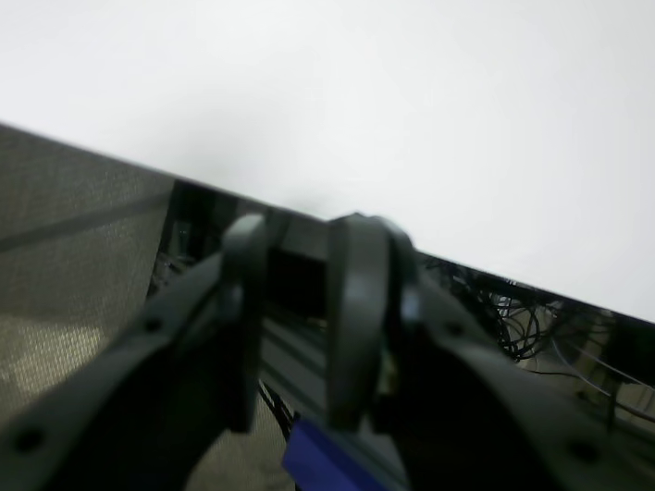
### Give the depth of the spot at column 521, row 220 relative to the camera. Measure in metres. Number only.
0.223

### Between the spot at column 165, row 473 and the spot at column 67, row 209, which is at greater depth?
spot at column 67, row 209

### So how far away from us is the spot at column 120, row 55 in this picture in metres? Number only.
0.135

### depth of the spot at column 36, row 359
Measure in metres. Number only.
0.827

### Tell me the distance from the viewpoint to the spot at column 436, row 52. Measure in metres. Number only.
0.185

